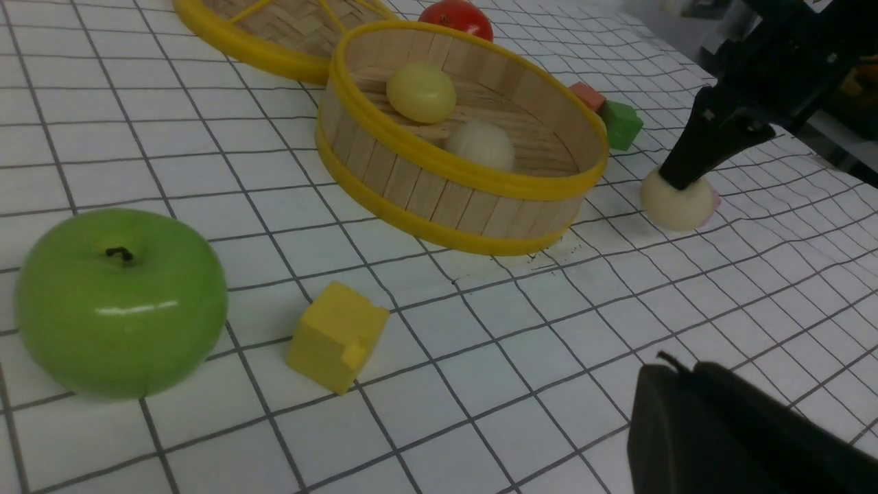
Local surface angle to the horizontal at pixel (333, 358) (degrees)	86
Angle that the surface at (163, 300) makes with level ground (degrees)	35
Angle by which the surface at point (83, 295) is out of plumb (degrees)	57
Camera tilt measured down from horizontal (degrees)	38
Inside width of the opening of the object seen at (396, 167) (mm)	207
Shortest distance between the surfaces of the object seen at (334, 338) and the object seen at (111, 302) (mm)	36
